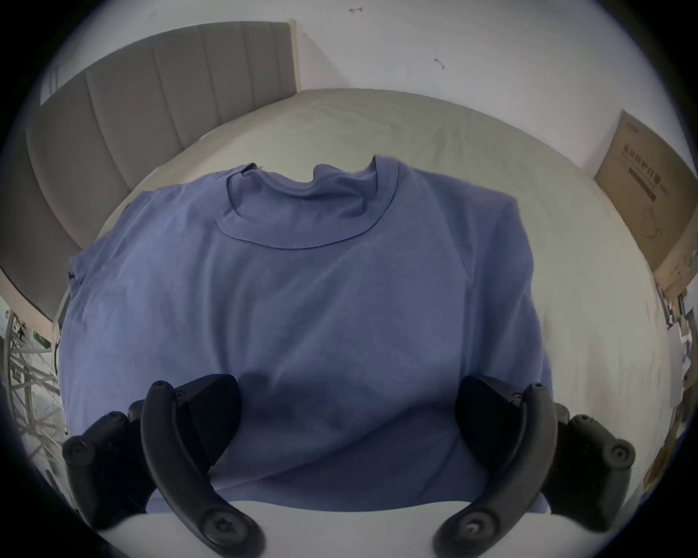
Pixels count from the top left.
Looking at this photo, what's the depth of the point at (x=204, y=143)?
That's 296 millimeters.

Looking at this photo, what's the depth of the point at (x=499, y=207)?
That's 173 millimeters.

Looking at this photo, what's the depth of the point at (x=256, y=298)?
That's 142 millimeters.

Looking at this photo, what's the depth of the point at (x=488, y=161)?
That's 212 millimeters.

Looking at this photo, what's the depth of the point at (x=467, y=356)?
That's 125 millimeters.

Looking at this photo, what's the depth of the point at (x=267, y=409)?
That's 111 millimeters.

